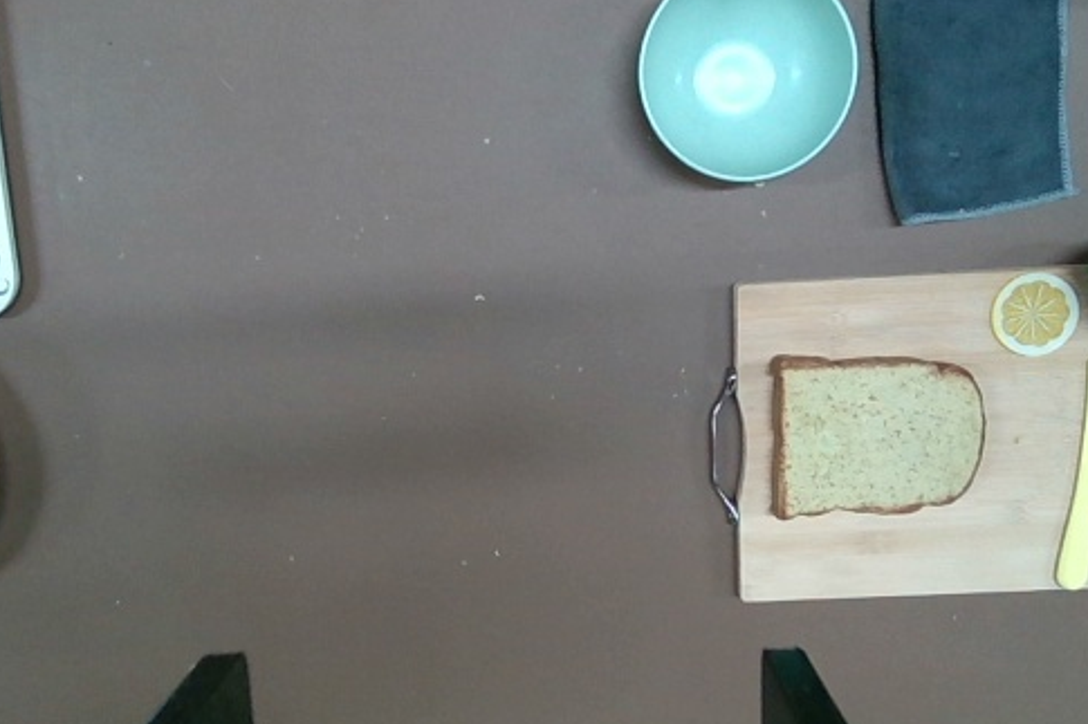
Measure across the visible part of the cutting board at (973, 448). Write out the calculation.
Actual size ≈ 23.5 cm
Opposite edges: (967, 275), (979, 590)
Size in the image = sqrt((979 - 967)^2 + (590 - 275)^2) = 315 px
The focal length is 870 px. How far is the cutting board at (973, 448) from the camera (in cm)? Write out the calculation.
Depth = focal length * actual size / size in the image = 870 * 23.5 / 315 = 64.9 cm
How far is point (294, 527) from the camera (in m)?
0.653
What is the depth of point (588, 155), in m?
0.592
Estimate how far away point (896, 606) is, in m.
0.648
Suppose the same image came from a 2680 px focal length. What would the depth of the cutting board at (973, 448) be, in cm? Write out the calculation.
Depth = focal length * actual size / size in the image = 2680 * 23.5 / 315 = 199.9 cm
